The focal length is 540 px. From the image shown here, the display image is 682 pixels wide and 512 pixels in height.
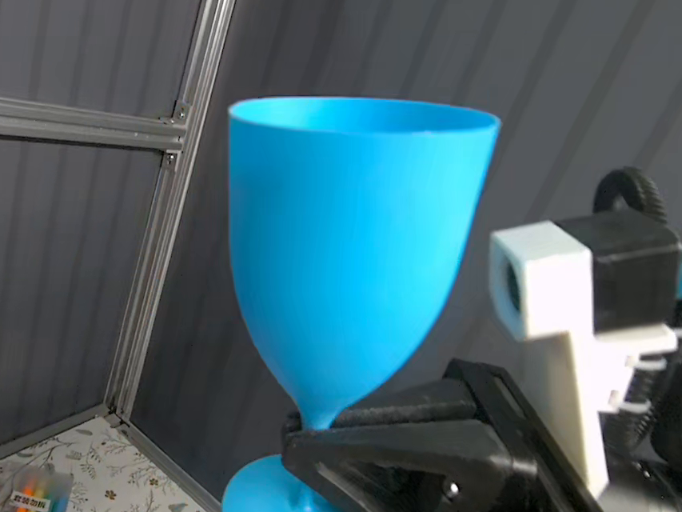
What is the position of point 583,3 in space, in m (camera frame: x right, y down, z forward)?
(0.204, -0.210, 0.598)

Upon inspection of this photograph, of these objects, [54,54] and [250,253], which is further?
[54,54]

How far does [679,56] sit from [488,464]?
1.574 ft

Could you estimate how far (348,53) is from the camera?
0.687 meters

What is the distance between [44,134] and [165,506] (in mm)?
501

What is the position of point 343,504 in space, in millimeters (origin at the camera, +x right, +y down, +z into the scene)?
(0, 97, 227)

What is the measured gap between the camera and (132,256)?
0.802 m

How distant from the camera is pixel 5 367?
645 millimetres

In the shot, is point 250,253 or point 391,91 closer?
point 250,253

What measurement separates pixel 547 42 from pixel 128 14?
1.448 feet

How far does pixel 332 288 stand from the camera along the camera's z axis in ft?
0.563

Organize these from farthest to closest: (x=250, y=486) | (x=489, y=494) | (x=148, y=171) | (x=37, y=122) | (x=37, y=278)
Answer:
(x=148, y=171), (x=37, y=278), (x=37, y=122), (x=250, y=486), (x=489, y=494)

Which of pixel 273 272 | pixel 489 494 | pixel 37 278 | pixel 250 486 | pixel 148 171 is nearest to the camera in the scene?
pixel 273 272

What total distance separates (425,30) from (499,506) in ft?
1.751

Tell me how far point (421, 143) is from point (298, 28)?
0.604m

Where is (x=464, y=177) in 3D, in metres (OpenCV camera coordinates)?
(0.032, -0.020, 0.173)

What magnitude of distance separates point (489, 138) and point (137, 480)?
734 millimetres

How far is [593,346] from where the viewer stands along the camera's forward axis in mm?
210

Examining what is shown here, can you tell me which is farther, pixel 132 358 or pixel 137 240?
pixel 132 358

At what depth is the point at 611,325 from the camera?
0.685 ft

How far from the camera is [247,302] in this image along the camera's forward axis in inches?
7.48

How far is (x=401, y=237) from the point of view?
0.169 m

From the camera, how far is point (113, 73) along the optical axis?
63.7 cm
